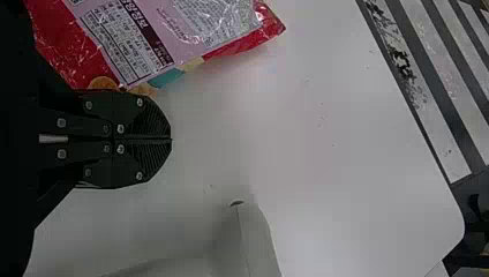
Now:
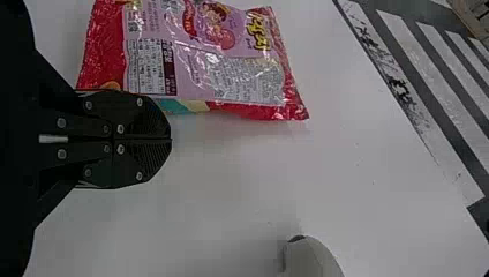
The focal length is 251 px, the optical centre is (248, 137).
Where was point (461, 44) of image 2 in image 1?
[472, 16]
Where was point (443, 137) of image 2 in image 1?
[438, 113]
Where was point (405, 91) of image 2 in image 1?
[406, 64]
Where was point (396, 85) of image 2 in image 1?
[397, 57]
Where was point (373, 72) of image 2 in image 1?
[364, 27]
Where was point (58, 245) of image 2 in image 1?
out of view
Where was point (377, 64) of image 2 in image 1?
[380, 33]
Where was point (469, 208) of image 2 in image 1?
[455, 183]
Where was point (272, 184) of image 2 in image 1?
[224, 140]
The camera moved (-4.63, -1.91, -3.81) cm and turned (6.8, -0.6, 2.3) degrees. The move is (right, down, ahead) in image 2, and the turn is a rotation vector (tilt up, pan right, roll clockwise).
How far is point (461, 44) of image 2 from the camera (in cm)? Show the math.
Match in image 1: (472, 16)
Lens distortion: small
Without the rotation = (472, 16) rotated by (-6.8, 0.6, -2.3) degrees = (461, 42)
Parallax in y = 42 - 44 = -2 px, too small to triangulate
Estimated depth ≈ 402.0 cm
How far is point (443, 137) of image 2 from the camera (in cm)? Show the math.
Match in image 1: (438, 113)
Lens distortion: small
Without the rotation = (438, 113) rotated by (-6.8, 0.6, -2.3) degrees = (440, 135)
Parallax in x = 440 - 443 = -3 px, too small to triangulate
Estimated depth ≈ 220.3 cm
